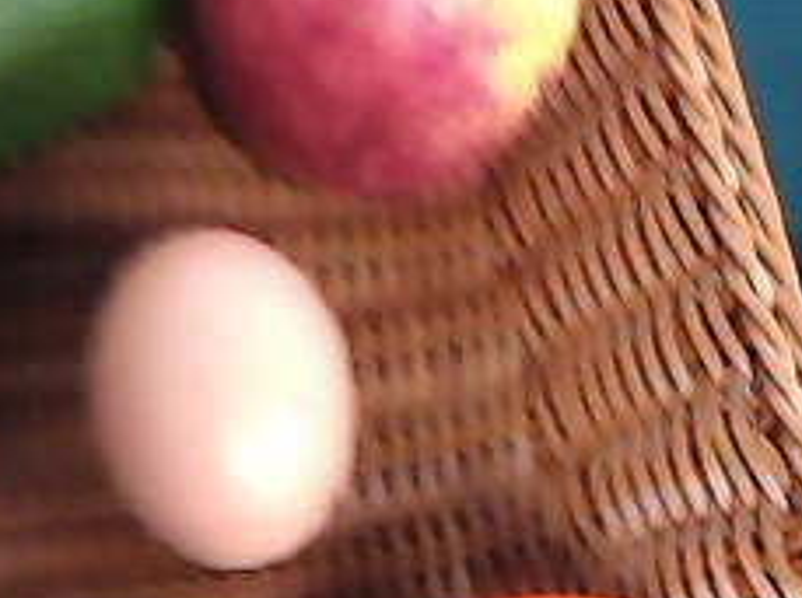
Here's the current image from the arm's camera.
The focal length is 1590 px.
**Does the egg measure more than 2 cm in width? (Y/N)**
Y

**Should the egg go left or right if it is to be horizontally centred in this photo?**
Right

